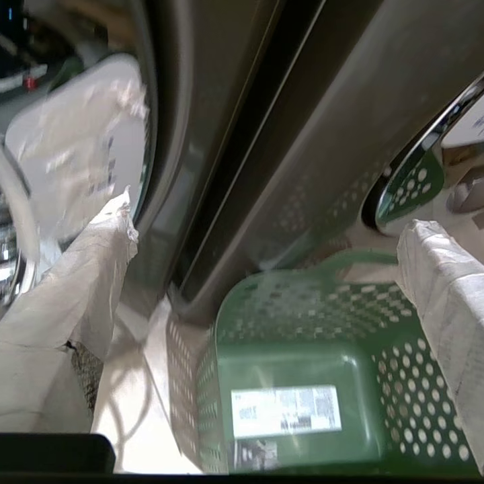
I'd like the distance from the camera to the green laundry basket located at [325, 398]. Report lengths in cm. around 76.1 cm
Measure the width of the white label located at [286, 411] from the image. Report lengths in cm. around 7.5 cm
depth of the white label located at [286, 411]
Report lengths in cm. around 74.6 cm
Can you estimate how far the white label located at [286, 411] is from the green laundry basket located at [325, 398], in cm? around 7.3 cm
